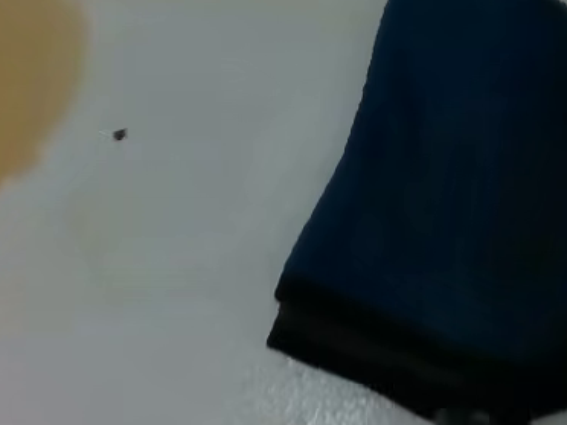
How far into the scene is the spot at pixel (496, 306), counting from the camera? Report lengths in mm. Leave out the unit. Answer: 264
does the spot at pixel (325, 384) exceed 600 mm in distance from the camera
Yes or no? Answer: No
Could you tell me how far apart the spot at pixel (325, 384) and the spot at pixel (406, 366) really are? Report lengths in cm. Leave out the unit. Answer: 2.7
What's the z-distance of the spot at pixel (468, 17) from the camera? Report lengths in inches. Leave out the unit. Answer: 10.8
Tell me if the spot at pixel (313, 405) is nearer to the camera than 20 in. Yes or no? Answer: Yes
